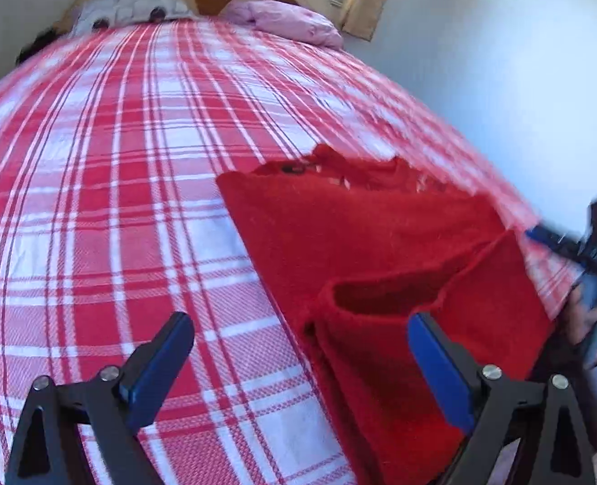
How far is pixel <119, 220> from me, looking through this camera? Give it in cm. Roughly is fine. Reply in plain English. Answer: Pixel <119, 220> sits 18 centimeters from the camera.
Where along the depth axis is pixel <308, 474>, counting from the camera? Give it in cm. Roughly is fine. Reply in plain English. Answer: By my estimate, pixel <308, 474> is 12 centimeters from the camera.
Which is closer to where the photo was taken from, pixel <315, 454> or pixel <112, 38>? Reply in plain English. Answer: Looking at pixel <315, 454> and pixel <112, 38>, what sits nearer the lens is pixel <315, 454>.
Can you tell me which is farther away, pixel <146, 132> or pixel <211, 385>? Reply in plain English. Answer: Ranking pixel <146, 132> and pixel <211, 385> by depth, the farther comes out as pixel <146, 132>.
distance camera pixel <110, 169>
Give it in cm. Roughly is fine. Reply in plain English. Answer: The camera sees pixel <110, 169> at a depth of 21 centimeters.
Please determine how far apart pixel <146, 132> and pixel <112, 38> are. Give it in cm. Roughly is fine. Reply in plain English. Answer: distance from pixel <146, 132> to pixel <112, 38> is roughly 73 centimeters
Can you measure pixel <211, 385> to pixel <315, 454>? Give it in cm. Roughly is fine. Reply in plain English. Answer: In the real scene, pixel <211, 385> and pixel <315, 454> are separated by 7 centimeters, point to point.
